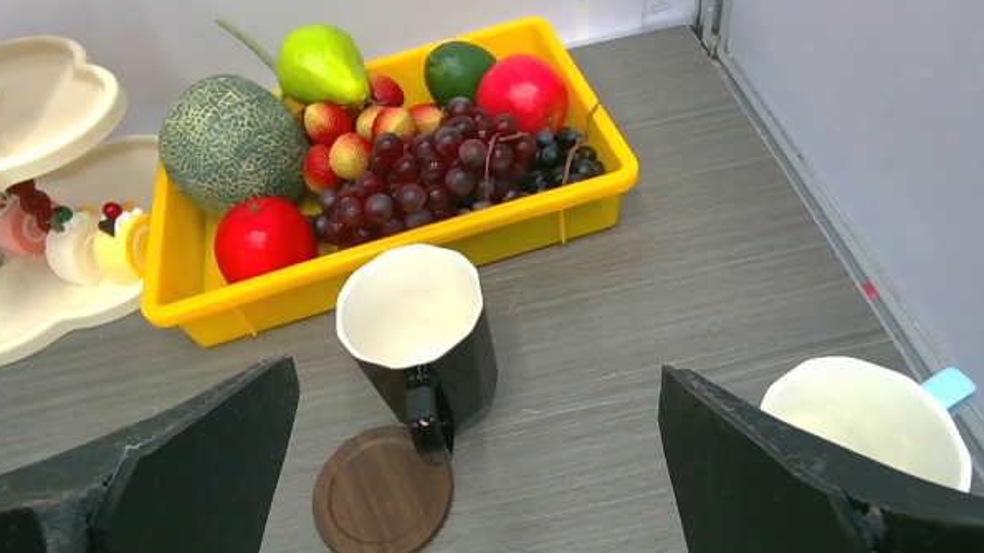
- From the camera's view, to reach the white mug at (888, 418), which way must the black mug at (410, 312) travel horizontally?
Options: right | left
- right
- Horizontally in the image, is the white mug at (888, 418) on the left or the right of the wooden coaster at (381, 502)?
Options: right | left
- right
- To place the wooden coaster at (381, 502) at the black mug at (410, 312), would a person move it down or up in the picture?
Options: down | up
- up
- To get the white mug at (888, 418) onto the wooden coaster at (381, 502), is the required image direction down or up?
Options: up | down
- down
